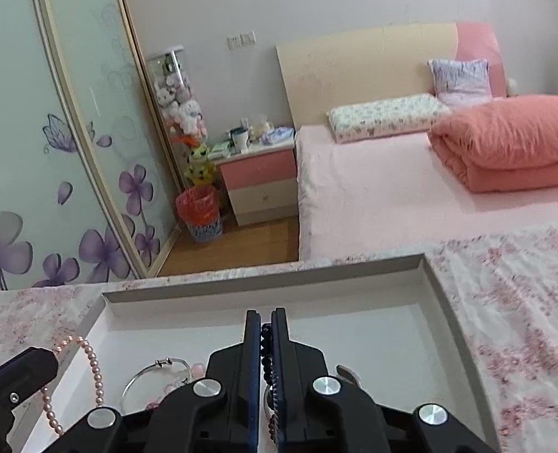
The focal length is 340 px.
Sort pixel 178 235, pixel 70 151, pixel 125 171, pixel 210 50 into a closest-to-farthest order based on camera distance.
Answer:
pixel 70 151
pixel 125 171
pixel 210 50
pixel 178 235

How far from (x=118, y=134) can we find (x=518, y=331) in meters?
1.92

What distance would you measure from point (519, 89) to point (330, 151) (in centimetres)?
166.4

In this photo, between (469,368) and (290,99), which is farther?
(290,99)

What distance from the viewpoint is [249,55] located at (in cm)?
197.7

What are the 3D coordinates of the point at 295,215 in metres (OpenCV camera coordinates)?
(0.099, -0.064, 2.076)

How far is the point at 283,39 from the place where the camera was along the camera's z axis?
75.58 inches

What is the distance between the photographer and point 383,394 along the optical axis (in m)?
0.20

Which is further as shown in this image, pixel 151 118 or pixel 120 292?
pixel 151 118

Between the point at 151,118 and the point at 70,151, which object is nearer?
the point at 70,151

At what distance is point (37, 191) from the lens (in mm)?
1091

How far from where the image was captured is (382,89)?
194.6 centimetres

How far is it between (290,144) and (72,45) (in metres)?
1.31

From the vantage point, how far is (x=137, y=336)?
0.31 metres

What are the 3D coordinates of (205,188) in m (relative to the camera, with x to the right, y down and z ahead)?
(-0.461, -0.239, 2.115)

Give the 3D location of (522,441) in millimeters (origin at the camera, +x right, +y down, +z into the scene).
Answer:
(152, 130, 137)

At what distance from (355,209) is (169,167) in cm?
158.3

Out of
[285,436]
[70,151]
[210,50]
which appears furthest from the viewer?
[210,50]

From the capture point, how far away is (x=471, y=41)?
1.73 meters

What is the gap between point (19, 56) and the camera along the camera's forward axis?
97.1 cm

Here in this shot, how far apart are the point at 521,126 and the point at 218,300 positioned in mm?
1110

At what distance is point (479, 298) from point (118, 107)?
1.96 meters

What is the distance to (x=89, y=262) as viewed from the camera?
4.439 feet
